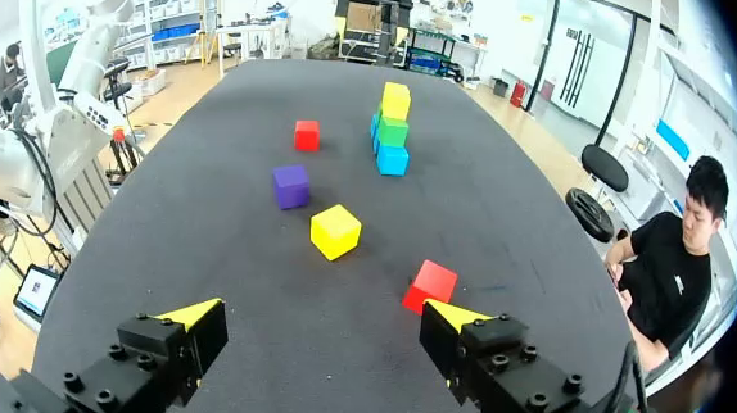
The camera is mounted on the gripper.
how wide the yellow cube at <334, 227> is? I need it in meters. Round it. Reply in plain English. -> I'd estimate 0.04 m.
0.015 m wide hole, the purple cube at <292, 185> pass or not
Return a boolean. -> False
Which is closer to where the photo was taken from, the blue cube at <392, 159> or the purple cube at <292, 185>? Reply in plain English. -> The purple cube sits closer.
